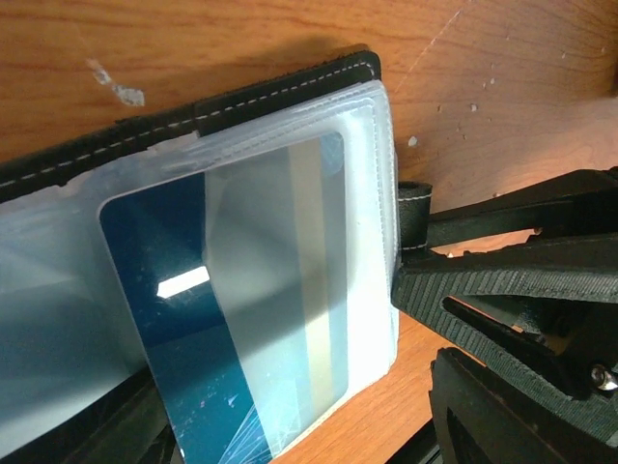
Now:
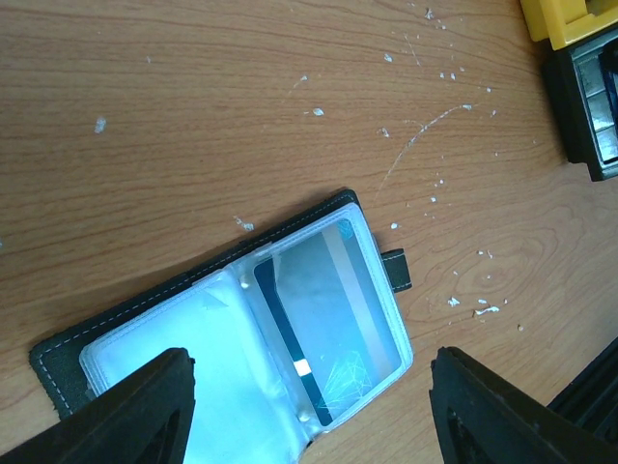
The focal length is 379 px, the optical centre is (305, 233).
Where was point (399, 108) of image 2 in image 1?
out of view
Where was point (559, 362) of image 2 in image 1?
hidden
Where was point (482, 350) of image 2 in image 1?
hidden
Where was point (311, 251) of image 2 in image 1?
[271, 182]
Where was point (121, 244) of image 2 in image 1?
out of view
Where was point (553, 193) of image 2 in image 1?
[588, 128]
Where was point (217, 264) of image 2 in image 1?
[30, 182]
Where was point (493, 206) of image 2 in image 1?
[532, 133]
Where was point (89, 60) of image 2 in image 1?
out of view
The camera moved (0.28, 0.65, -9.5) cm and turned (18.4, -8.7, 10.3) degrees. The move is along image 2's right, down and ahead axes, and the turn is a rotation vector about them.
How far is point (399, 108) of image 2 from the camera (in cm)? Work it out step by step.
In image 1: out of view, so can't triangulate
Estimated depth ~ 23.2 cm
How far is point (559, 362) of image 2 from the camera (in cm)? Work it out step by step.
In image 1: hidden, so can't triangulate
Estimated depth ~ 33.9 cm
